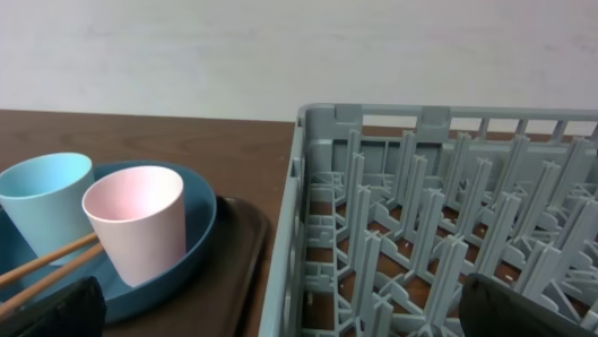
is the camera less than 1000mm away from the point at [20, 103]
yes
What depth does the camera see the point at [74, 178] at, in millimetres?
315mm, roughly.
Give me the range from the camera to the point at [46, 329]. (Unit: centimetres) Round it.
Roughly 7cm.
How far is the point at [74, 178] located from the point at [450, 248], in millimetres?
roughly 311mm
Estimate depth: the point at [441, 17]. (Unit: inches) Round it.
It's 20in away.
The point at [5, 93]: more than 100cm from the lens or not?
no
